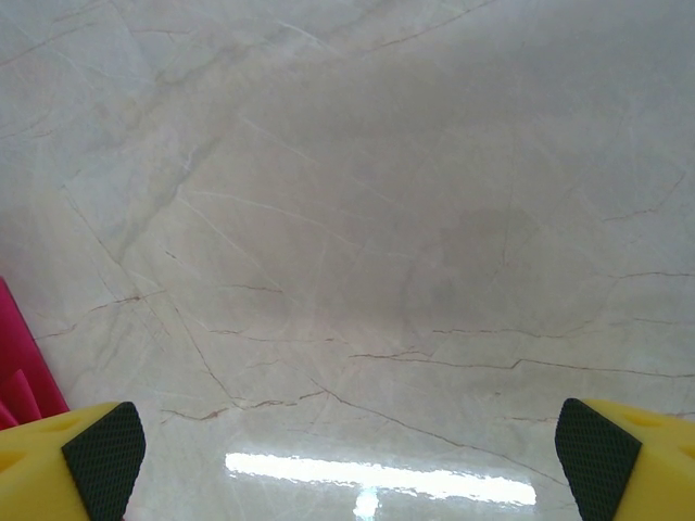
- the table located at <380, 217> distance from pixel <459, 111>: 0.039m
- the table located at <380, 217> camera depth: 0.134m
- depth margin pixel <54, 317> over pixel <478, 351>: 0.052m
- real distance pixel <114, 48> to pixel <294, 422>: 0.157m
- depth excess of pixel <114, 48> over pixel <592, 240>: 0.048m
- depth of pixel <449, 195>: 0.128m
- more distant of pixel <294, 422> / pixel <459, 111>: pixel <294, 422>
